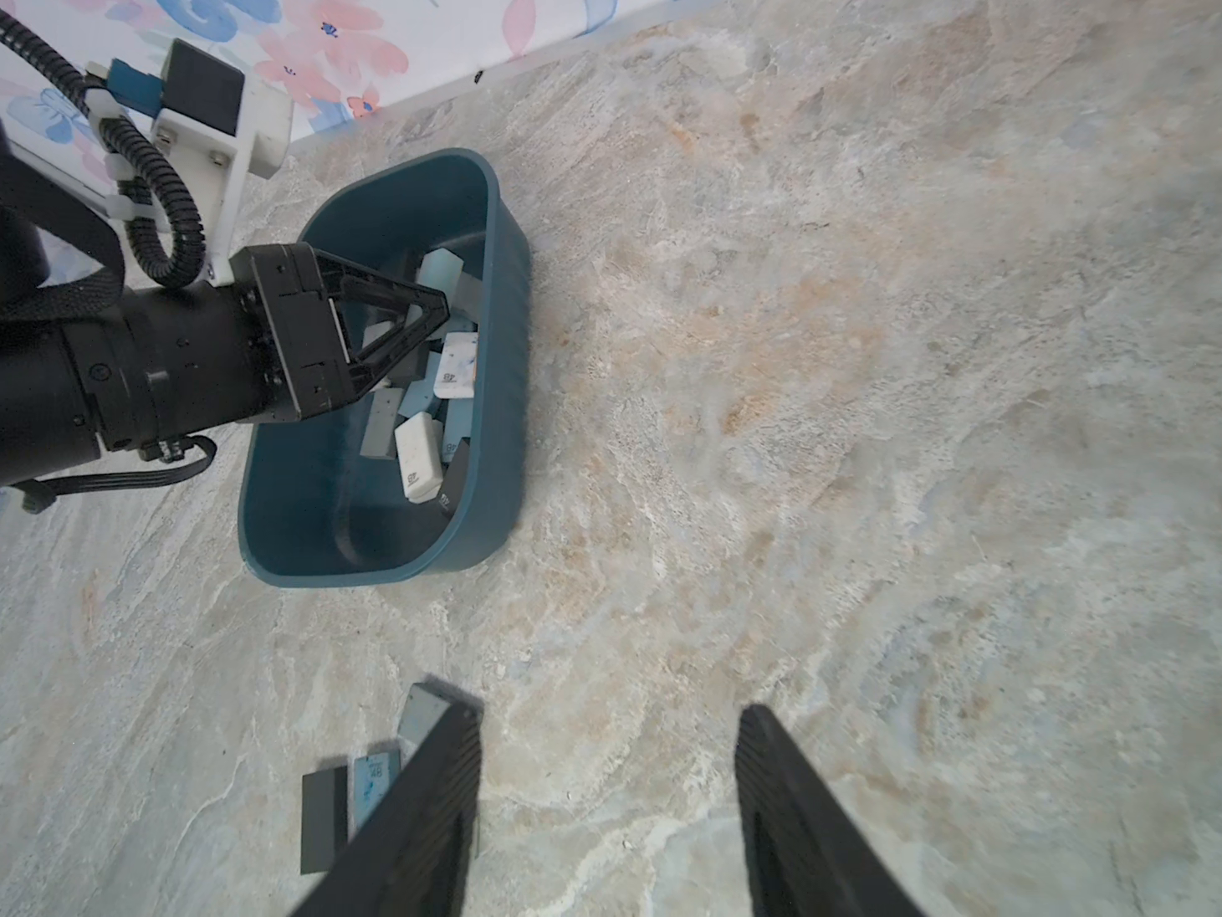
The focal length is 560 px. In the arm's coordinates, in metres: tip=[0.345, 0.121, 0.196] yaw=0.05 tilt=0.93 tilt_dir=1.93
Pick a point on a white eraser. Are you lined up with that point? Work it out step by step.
White eraser: pixel (421, 430)
Where the gripper would land if lowered vertically: (768, 697)
Gap right in the image ≈ -0.187 m
Gap up in the image ≈ 0.133 m
Image right, in the arm's axes = (cos(yaw), sin(yaw)) = (cos(0.05), sin(0.05)) = (0.999, 0.050)
Image up, in the arm's axes = (-sin(yaw), cos(yaw)) = (-0.050, 0.999)
Move = gap right * image right + gap up * image up = -0.187 * (0.999, 0.050) + 0.133 * (-0.050, 0.999) = (-0.193, 0.124) m
Goal = tip + move = (0.345, 0.121) + (-0.193, 0.124) = (0.152, 0.245) m
Distance to move = sqrt((-0.193)^2 + 0.124^2) = 0.229 m
Lined up (within 0.02 m)? 0.229 >= 0.02, so no
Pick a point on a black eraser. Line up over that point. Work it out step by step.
Black eraser: pixel (326, 782)
Where the gripper would land if lowered vertically: (768, 697)
Gap right in the image ≈ -0.242 m
Gap up in the image ≈ -0.045 m
Image right, in the arm's axes = (cos(yaw), sin(yaw)) = (cos(0.05), sin(0.05)) = (0.999, 0.050)
Image up, in the arm's axes = (-sin(yaw), cos(yaw)) = (-0.050, 0.999)
Move = gap right * image right + gap up * image up = -0.242 * (0.999, 0.050) + (-0.045) * (-0.050, 0.999) = (-0.240, -0.057) m
Goal = tip + move = (0.345, 0.121) + (-0.240, -0.057) = (0.105, 0.064) m
Distance to move = sqrt((-0.240)^2 + (-0.057)^2) = 0.247 m
Lined up already (within 0.02 m)? 0.247 >= 0.02, so no
